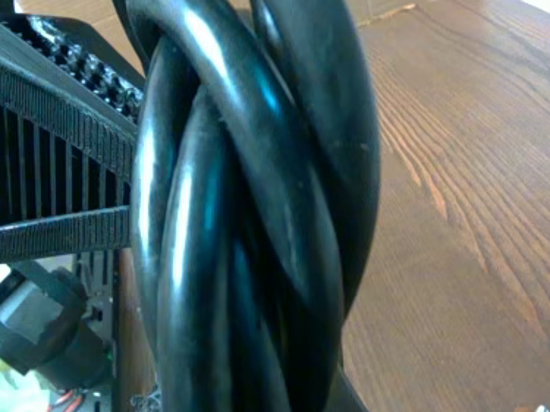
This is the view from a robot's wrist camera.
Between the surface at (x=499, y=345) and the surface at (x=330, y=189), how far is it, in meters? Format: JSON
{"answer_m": 0.422}
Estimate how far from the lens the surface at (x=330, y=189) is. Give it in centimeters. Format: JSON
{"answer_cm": 6.6}
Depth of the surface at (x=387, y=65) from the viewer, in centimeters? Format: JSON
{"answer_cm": 80.2}
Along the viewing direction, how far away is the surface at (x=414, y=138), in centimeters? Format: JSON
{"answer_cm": 65.2}
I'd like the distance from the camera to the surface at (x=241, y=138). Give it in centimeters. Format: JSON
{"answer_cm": 6.2}
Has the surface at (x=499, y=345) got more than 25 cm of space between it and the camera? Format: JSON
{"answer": true}
